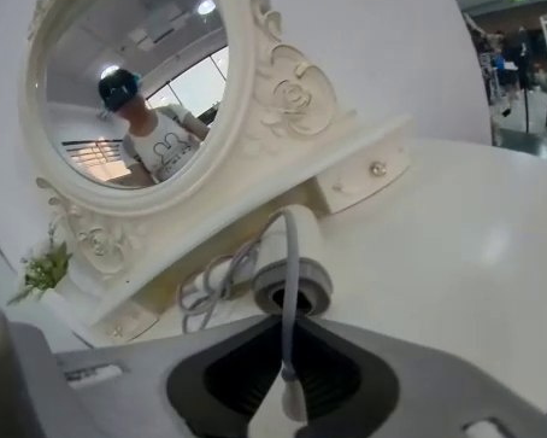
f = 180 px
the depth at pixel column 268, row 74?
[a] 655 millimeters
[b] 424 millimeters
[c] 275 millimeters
c
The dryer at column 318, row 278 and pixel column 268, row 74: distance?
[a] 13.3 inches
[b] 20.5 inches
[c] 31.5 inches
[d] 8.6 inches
a
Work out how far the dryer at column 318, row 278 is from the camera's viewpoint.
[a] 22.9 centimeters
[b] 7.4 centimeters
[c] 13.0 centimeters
c
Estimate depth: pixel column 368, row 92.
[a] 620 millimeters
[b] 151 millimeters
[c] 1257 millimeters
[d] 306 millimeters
d
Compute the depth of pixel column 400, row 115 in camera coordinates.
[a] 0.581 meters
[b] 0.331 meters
b
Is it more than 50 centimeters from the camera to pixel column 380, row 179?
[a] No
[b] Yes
a
